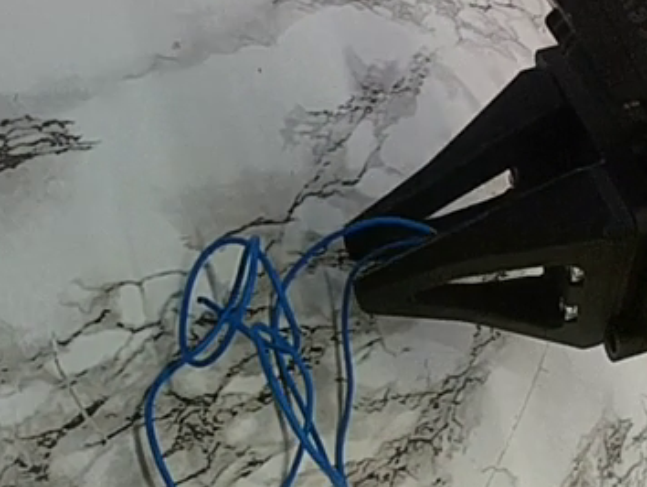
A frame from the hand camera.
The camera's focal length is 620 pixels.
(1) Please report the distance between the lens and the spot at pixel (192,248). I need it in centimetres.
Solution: ~17.8 cm
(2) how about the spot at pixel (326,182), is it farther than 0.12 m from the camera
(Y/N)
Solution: Y
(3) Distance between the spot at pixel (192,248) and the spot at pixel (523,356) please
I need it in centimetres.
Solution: ~15.9 cm
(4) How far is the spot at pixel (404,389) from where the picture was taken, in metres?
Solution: ~0.210 m
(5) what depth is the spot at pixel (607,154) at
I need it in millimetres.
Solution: ~152 mm
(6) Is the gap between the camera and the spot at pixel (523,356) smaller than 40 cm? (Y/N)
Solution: Y
